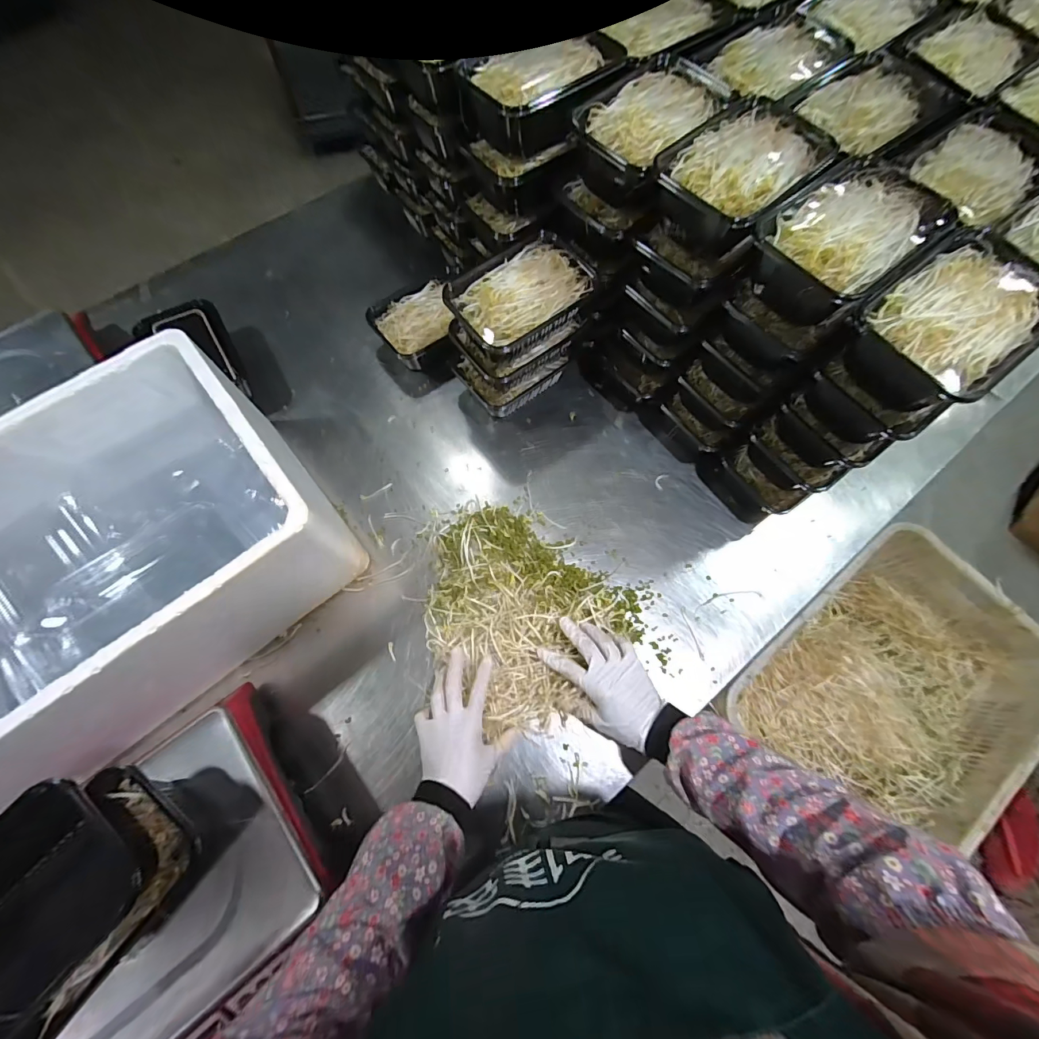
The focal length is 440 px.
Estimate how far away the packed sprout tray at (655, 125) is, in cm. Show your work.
Opposite edges: (694, 68), (585, 183)
Real size ≈ 18.1 cm
Size in the image = sqrt((694 - 585)^2 + (183 - 68)^2) = 158 px
Depth = focal length * real size / size in the image = 440 * 18.1 / 158 = 50.4 cm
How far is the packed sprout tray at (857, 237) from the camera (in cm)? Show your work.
Opposite edges: (762, 299), (915, 181)
Real size ≈ 20.0 cm
Size in the image = sqrt((915 - 762)^2 + (299 - 181)^2) = 193 px
Depth = focal length * real size / size in the image = 440 * 20.0 / 193 = 45.6 cm
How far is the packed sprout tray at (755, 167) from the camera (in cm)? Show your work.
Opposite edges: (676, 233), (806, 122)
Real size ≈ 18.6 cm
Size in the image = sqrt((806 - 676)^2 + (233 - 122)^2) = 171 px
Depth = focal length * real size / size in the image = 440 * 18.6 / 171 = 47.9 cm
